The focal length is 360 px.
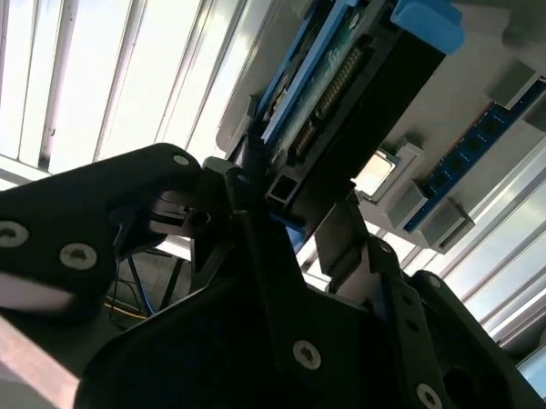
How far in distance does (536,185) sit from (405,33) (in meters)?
0.275

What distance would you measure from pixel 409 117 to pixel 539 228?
17.0 cm

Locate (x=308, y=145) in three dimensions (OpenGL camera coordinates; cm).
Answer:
(1.0, 1.7, -10.3)

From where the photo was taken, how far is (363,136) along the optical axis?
0.323 ft

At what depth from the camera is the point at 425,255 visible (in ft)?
1.083

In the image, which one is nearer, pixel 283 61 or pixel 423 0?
pixel 423 0

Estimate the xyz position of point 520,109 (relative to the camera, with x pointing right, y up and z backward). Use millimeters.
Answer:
(154, 59, -223)

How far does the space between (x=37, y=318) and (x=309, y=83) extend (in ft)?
0.346

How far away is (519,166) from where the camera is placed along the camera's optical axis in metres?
0.280

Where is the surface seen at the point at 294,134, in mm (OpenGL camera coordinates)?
(6, 21, -110)

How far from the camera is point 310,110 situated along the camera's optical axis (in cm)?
10.6

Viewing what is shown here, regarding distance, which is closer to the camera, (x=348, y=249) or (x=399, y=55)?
(x=399, y=55)

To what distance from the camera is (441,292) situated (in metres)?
0.112

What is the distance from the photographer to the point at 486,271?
338 mm

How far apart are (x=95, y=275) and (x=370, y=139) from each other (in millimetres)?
75

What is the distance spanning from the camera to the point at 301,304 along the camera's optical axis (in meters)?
0.075

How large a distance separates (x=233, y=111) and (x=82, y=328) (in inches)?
8.25

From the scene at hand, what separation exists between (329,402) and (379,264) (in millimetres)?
54

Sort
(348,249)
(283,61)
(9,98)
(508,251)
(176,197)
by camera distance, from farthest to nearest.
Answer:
(508,251)
(9,98)
(283,61)
(348,249)
(176,197)

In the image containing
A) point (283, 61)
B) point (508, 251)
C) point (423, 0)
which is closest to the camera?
point (423, 0)

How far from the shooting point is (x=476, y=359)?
0.093m

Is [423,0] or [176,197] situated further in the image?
[176,197]

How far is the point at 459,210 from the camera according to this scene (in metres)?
0.280
